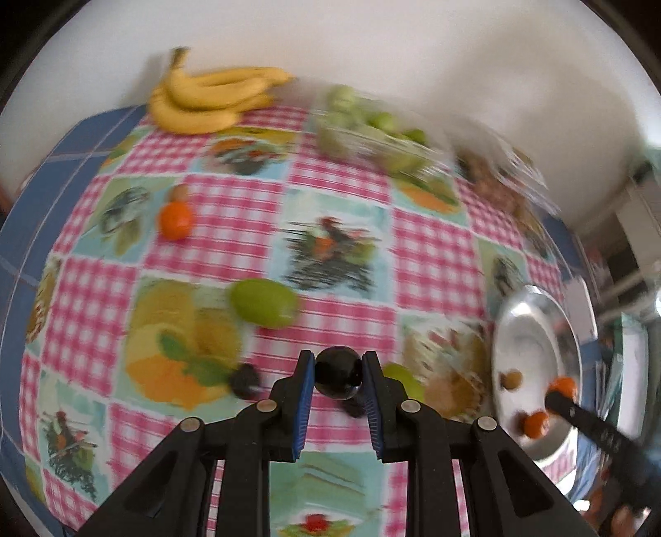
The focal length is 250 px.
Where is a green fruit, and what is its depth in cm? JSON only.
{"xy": [265, 302], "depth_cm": 17.4}
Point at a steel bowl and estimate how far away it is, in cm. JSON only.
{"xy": [536, 342], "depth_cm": 26.4}
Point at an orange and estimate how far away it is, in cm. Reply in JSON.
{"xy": [175, 217], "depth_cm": 18.4}
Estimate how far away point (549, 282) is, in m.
0.320
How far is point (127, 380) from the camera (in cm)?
14.8
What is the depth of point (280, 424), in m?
0.069
